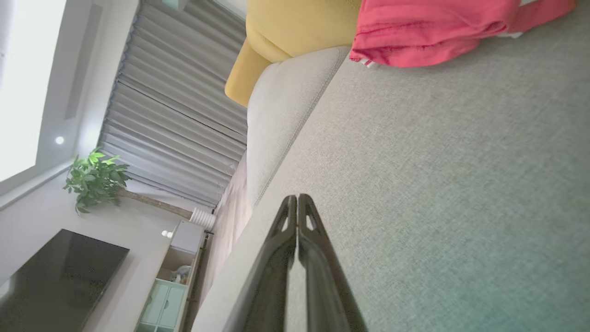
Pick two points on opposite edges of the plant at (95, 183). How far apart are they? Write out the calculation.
Actual size ≈ 74.4 cm
Edges: (83, 213), (106, 157)
Size in the image = √((106 - 83)² + (213 - 157)²) = 61 px
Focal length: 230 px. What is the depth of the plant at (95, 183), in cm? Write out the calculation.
Distance = focal length · actual size / size in the image = 230 · 74.4 / 61 = 280.5 cm
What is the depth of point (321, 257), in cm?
7.0
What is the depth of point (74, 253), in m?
2.185
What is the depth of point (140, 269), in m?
2.506
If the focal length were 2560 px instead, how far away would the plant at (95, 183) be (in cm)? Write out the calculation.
Distance = focal length · actual size / size in the image = 2560 · 74.4 / 61 = 3122.4 cm
